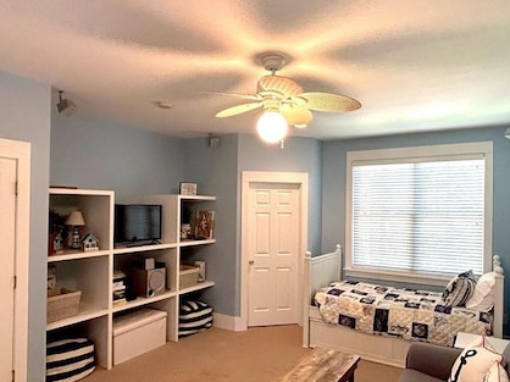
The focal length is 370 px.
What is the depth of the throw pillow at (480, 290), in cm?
352.1
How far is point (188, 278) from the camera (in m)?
4.586
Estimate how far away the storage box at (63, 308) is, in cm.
324.2
